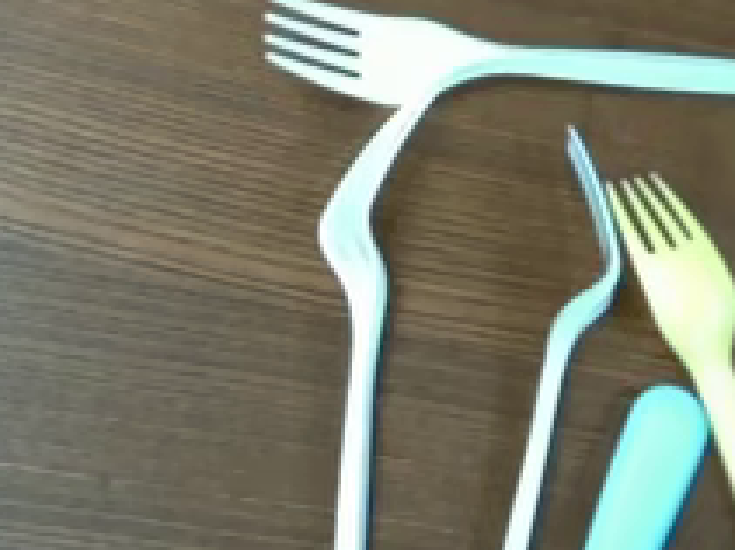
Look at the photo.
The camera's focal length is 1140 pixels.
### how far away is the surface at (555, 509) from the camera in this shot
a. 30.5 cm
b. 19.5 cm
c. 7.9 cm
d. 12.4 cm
a. 30.5 cm

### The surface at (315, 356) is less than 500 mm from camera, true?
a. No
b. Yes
b. Yes

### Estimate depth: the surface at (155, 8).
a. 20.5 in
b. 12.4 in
b. 12.4 in

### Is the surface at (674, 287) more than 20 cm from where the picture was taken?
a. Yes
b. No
a. Yes

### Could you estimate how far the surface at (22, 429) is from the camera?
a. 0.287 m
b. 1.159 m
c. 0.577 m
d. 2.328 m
a. 0.287 m

